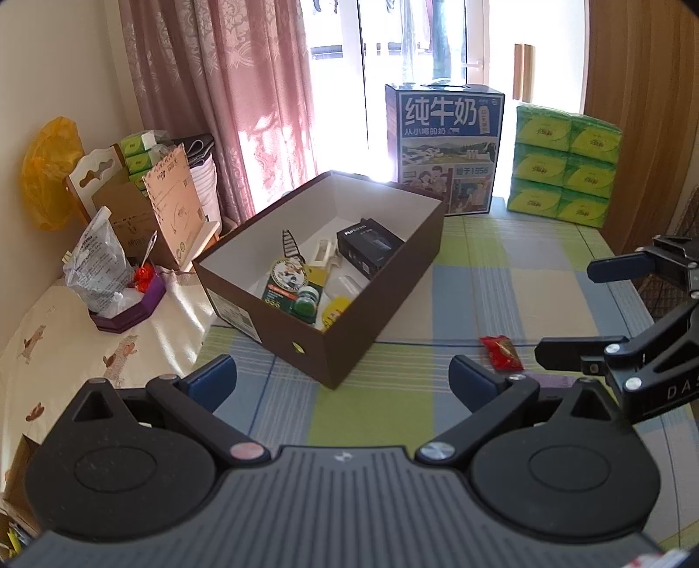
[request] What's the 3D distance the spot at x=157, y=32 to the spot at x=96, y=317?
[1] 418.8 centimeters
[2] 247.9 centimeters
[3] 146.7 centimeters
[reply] 3
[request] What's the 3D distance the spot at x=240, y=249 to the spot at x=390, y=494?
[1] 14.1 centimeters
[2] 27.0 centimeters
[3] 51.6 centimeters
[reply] 3
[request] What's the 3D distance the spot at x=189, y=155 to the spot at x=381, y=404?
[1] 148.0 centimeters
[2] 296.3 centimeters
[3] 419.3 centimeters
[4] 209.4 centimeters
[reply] 1
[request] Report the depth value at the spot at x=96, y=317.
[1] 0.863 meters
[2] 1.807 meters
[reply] 1
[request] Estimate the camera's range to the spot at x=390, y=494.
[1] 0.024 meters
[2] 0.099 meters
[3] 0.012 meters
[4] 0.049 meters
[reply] 4
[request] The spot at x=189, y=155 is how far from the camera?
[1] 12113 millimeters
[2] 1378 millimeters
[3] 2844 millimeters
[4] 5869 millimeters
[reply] 2
